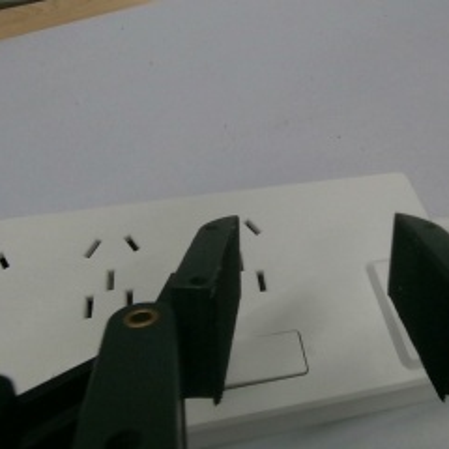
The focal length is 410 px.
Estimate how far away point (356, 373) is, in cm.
12.1
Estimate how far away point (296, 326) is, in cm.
12.9
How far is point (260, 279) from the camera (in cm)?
14.1
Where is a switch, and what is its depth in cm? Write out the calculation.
Pixel: (266, 358)
Edges: (259, 335), (267, 381)
Size in the image = √((267 − 259)² + (381 − 335)²) = 47 px
True size ≈ 1.4 cm
Distance from the camera = focal length × true size / size in the image = 410 × 1.4 / 47 = 12.2 cm
